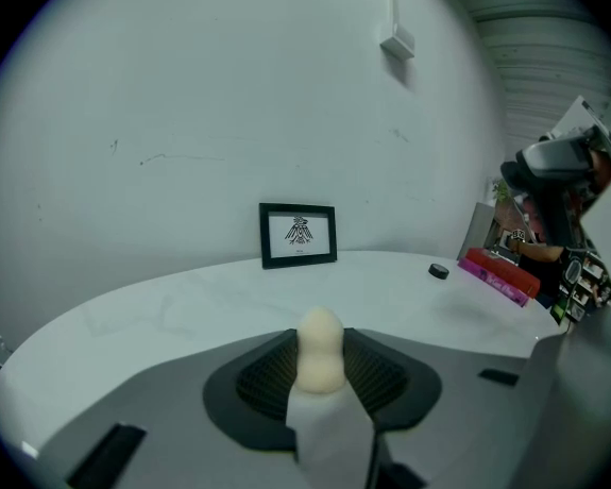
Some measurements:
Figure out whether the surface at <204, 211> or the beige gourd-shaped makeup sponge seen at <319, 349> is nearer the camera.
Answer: The beige gourd-shaped makeup sponge seen at <319, 349>
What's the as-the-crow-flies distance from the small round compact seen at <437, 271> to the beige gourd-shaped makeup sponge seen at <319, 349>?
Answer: Roughly 0.369 m
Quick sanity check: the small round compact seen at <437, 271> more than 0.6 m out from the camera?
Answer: No
